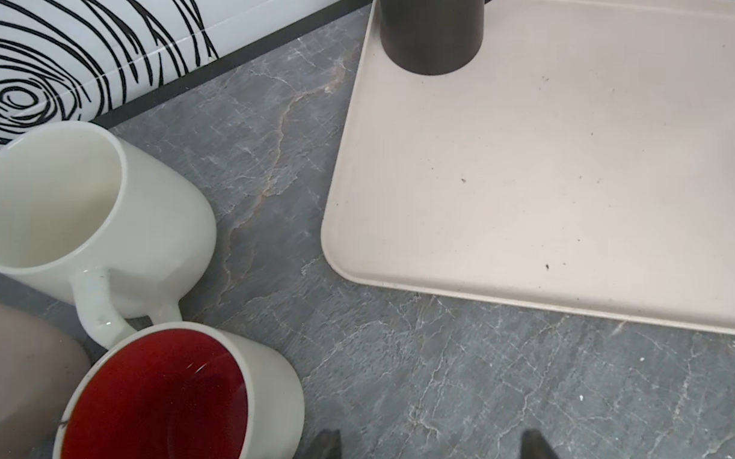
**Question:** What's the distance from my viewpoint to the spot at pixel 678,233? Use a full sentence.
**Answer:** The spot at pixel 678,233 sits 0.253 m from the camera.

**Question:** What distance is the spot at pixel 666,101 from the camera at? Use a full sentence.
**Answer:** The distance between the lens and the spot at pixel 666,101 is 0.286 m.

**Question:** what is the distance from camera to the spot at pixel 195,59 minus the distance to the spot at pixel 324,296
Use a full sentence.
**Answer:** With the spot at pixel 324,296 set to zero depth, the spot at pixel 195,59 sits at 0.109 m.

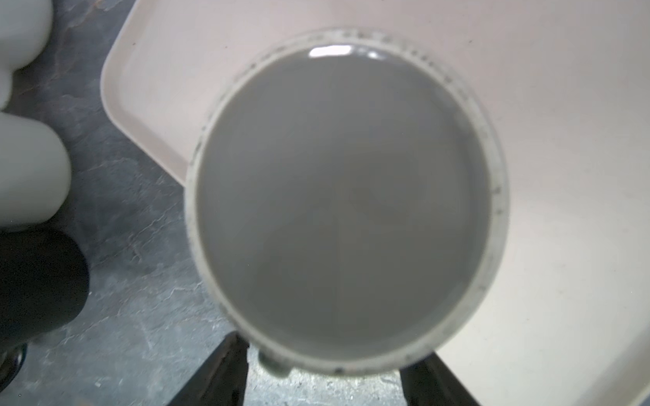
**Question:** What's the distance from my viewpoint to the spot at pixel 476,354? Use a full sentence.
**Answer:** The spot at pixel 476,354 sits 0.162 m from the camera.

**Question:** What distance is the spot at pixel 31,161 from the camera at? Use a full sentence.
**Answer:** The distance between the lens and the spot at pixel 31,161 is 0.188 m.

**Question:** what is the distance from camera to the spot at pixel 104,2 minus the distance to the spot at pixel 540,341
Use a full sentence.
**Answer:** With the spot at pixel 540,341 set to zero depth, the spot at pixel 104,2 sits at 0.050 m.

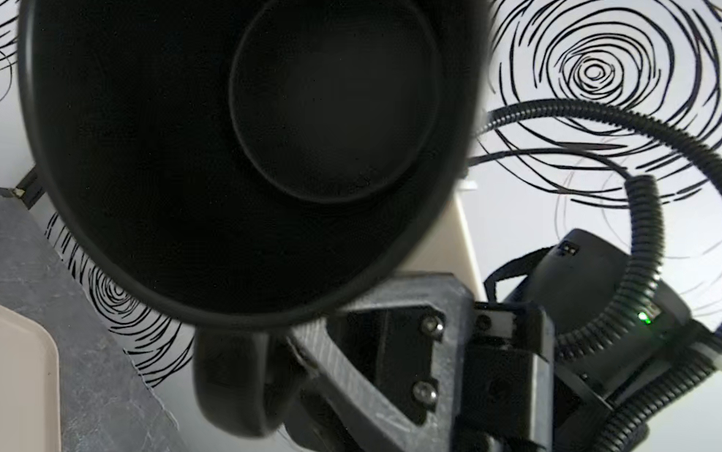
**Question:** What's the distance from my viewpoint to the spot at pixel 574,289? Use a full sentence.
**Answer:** The spot at pixel 574,289 sits 0.258 m from the camera.

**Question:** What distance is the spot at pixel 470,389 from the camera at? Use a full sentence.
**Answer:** The distance between the lens and the spot at pixel 470,389 is 0.194 m.

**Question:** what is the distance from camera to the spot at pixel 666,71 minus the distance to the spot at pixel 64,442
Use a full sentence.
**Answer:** With the spot at pixel 64,442 set to zero depth, the spot at pixel 666,71 sits at 0.242 m.

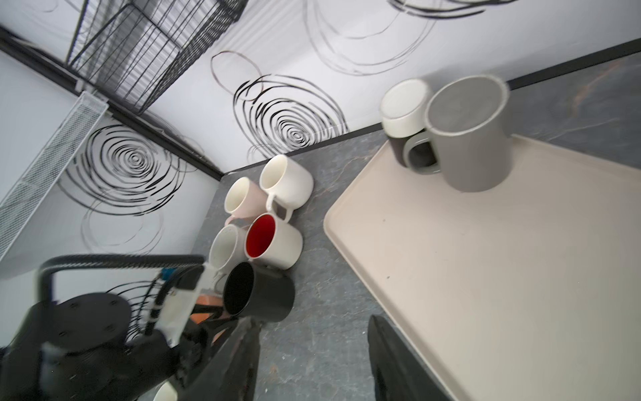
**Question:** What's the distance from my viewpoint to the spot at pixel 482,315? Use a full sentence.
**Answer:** The spot at pixel 482,315 sits 0.242 m from the camera.

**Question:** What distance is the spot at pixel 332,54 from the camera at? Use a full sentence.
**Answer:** The distance between the lens and the spot at pixel 332,54 is 0.403 m.

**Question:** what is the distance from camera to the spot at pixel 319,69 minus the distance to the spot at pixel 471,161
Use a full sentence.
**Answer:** With the spot at pixel 471,161 set to zero depth, the spot at pixel 319,69 sits at 0.183 m.

